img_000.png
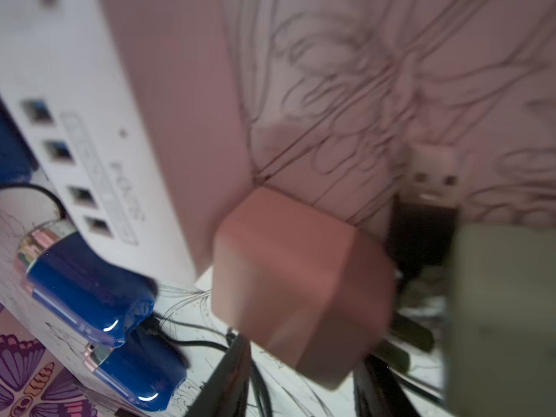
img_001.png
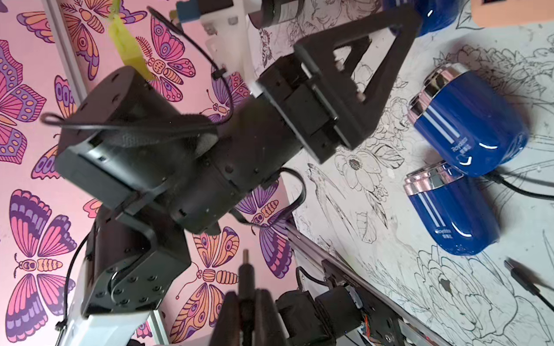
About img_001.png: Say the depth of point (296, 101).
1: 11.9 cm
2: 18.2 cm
2: 18.2 cm

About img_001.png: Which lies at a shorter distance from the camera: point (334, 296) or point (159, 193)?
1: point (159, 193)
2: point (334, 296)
1: point (159, 193)

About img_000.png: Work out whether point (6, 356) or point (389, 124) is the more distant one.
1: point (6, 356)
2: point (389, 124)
1: point (6, 356)

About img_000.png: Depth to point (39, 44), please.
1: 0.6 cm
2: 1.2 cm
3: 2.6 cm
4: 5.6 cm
4: 5.6 cm

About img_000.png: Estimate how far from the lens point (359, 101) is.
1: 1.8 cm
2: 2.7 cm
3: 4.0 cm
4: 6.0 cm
4: 6.0 cm

